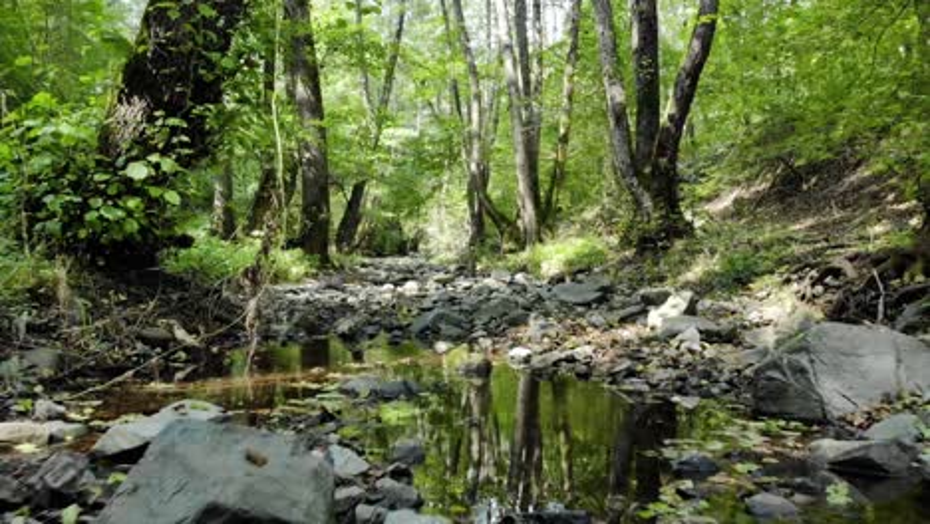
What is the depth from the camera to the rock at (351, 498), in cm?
239.1
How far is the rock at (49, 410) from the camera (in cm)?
332.6
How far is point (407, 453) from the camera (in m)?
3.162
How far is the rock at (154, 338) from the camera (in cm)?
484.0
